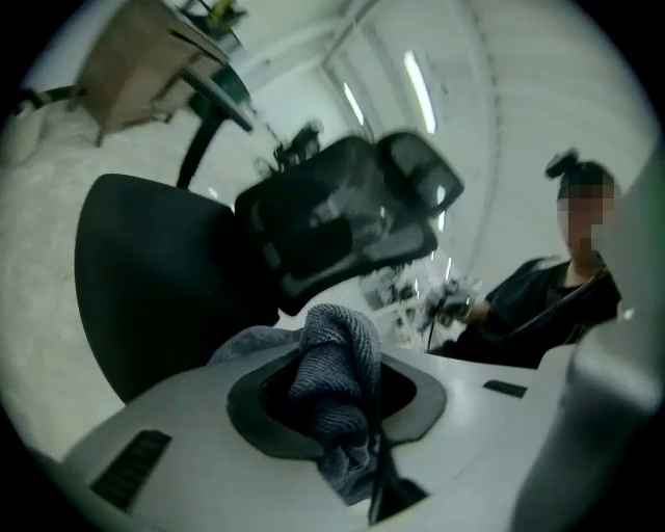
The camera depth at pixel <457, 234> is 326.0 cm.
The photo places pixel <321, 272> at a depth of 48.7 cm.
Comparing pixel <346, 265> with pixel <390, 123>, the nearer to the camera is pixel <346, 265>.
The camera depth at pixel <397, 260> is 47.8 cm.
Taking depth into account, pixel <390, 123> and pixel <346, 265> are 434.4 cm apart.
Measured from the camera, pixel <363, 168> is 46.1 cm away.
